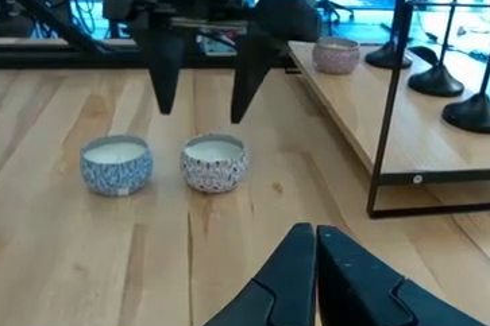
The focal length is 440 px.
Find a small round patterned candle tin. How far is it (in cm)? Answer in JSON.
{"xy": [213, 159], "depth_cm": 40.5}
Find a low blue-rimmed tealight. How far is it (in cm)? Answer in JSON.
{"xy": [115, 155], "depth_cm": 39.9}
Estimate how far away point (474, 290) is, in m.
0.32
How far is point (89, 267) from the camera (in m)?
0.31
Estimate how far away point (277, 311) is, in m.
0.06
